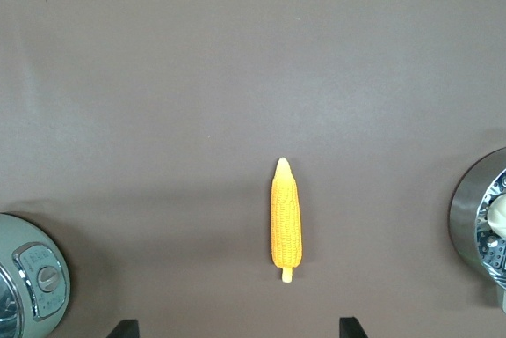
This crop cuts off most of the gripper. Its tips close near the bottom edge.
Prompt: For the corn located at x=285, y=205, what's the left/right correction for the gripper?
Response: Right by 2.0 inches.

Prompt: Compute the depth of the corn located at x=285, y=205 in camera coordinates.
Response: 21.5 inches.

